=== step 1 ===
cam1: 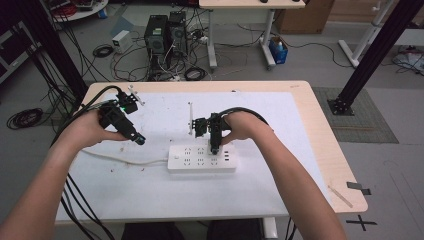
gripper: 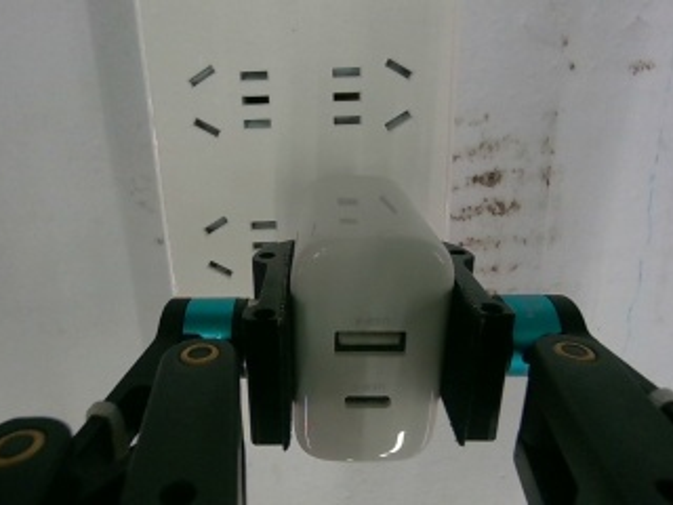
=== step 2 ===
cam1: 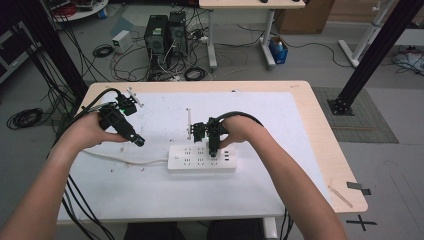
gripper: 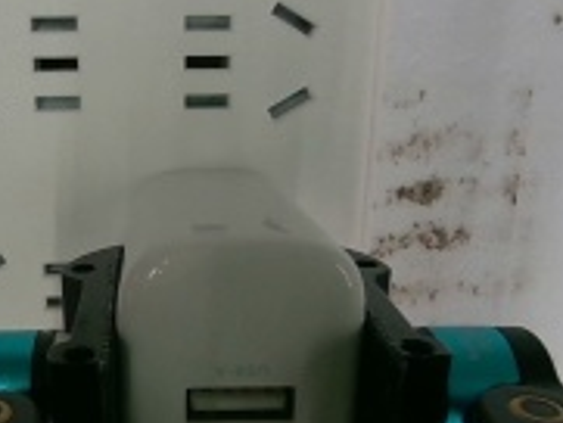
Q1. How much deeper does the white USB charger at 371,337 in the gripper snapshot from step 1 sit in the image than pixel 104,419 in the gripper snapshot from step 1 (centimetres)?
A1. Around 2.3 cm

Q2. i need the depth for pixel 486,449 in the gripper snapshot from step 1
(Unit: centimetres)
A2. Around 20.1 cm

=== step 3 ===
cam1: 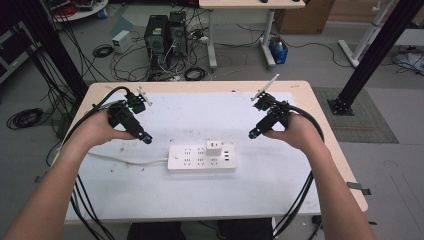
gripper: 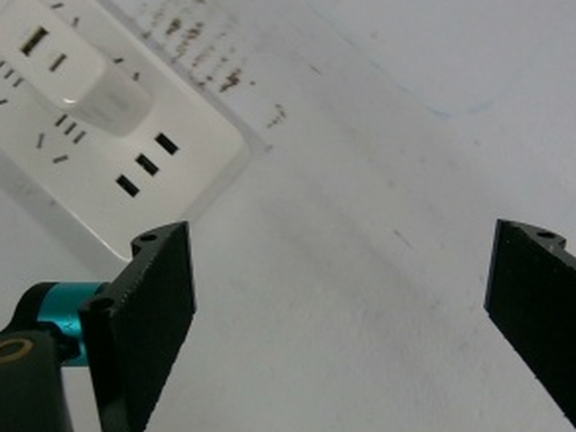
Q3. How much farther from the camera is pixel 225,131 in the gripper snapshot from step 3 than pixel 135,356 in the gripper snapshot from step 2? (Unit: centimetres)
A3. 13.5 cm

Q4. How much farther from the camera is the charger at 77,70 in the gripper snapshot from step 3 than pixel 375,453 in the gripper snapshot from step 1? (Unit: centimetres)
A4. 7.0 cm

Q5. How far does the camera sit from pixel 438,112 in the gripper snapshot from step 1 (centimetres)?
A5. Around 13.2 cm

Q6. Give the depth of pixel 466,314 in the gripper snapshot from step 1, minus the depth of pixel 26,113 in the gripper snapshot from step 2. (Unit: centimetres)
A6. -3.0 cm

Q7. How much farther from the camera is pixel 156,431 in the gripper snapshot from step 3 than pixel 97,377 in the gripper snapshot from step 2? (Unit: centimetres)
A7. 16.3 cm

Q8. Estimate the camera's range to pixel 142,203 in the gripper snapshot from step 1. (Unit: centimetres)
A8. Around 16.2 cm

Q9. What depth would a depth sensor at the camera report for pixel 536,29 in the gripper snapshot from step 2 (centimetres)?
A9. Around 16.0 cm

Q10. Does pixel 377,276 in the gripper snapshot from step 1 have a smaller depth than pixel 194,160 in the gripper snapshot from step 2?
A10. Yep

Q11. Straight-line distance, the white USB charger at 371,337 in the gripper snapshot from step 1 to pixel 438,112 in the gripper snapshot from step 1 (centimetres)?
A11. Around 7.5 cm

